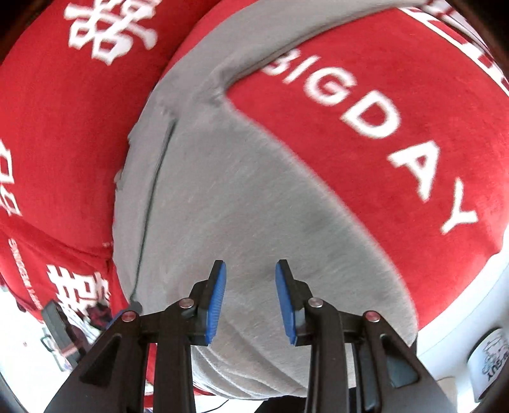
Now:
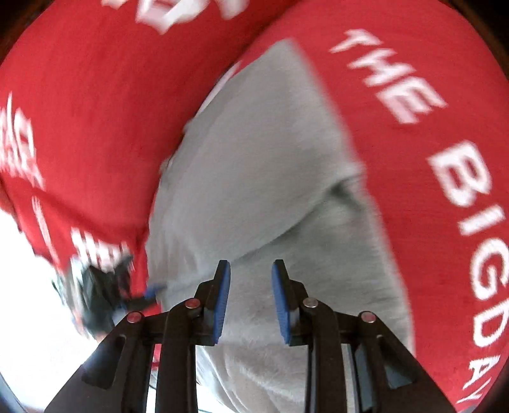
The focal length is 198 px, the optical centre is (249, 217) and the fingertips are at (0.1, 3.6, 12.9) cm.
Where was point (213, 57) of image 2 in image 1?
[143, 78]
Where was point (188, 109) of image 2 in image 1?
[130, 121]
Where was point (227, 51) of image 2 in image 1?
[152, 73]
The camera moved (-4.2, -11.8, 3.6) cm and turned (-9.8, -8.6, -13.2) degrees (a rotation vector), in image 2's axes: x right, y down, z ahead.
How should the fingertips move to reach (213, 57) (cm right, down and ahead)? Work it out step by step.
Same point in image 1: (143, 78)
Lens distortion: too large to triangulate
Estimated depth ≈ 17.5 cm
Right of the camera ≈ -4.3 cm
Down from the camera ≈ -19.2 cm
Offset = (right, down, depth) - fingertips = (-4.3, -19.2, 17.5) - (0.1, 3.6, 12.9) = (-4.4, -22.8, 4.6) cm
Between the fingers? no
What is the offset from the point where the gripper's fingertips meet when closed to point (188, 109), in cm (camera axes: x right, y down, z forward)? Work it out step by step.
Same point in image 1: (130, 121)
Lens distortion: too large to triangulate
Estimated depth ≈ 24.0 cm
Right of the camera ≈ -8.7 cm
Down from the camera ≈ -15.4 cm
Offset = (right, down, depth) - fingertips = (-8.7, -15.4, 24.0) - (0.1, 3.6, 12.9) = (-8.8, -19.0, 11.1) cm
Between the fingers? no
